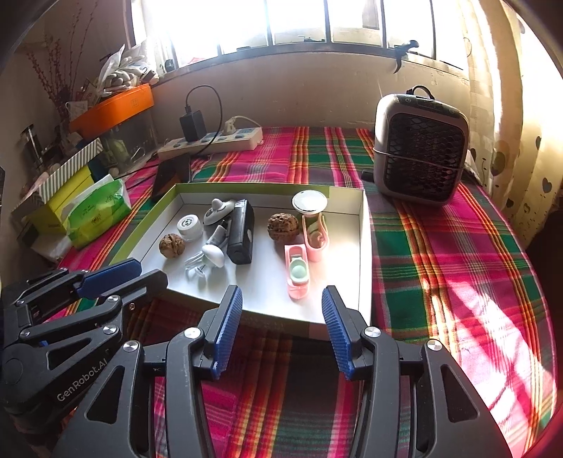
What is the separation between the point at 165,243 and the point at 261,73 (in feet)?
1.550

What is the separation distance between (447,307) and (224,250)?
22.5 cm

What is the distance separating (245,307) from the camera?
0.566ft

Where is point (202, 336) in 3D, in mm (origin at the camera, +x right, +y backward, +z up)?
(-30, -75, -39)

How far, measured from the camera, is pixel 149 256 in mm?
222

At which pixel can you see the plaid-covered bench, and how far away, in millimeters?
(440, 246), 190 millimeters

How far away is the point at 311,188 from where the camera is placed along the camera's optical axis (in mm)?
224

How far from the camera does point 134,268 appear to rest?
141 mm

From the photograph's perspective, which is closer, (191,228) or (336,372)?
(336,372)

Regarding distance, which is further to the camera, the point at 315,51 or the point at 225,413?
the point at 315,51

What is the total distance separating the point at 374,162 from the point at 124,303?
0.284 m

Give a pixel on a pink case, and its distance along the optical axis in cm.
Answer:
(298,273), 16.6 cm

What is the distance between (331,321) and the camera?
9.6 cm

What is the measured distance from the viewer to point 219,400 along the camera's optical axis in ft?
0.388

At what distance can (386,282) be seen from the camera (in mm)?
173

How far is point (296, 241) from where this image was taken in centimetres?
21.7

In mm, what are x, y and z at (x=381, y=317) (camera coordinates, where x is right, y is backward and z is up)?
(81, -150, -64)

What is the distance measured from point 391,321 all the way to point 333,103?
0.501 meters

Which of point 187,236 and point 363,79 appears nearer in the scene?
point 187,236
